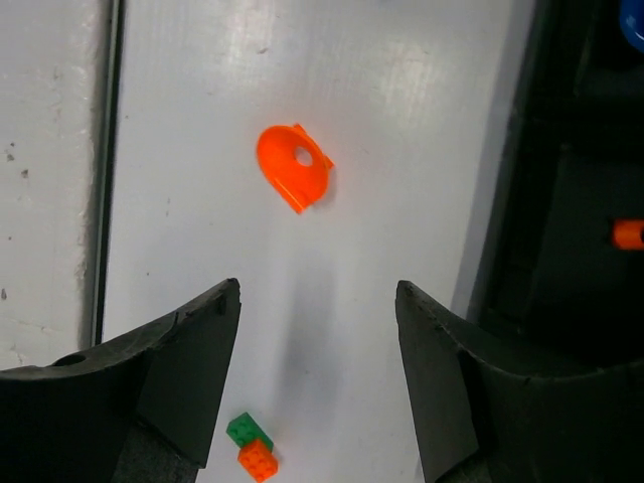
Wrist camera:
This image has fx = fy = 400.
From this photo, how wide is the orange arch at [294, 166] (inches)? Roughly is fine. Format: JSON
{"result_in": 2}

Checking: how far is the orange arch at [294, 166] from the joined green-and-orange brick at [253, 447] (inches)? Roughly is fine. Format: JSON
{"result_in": 7}

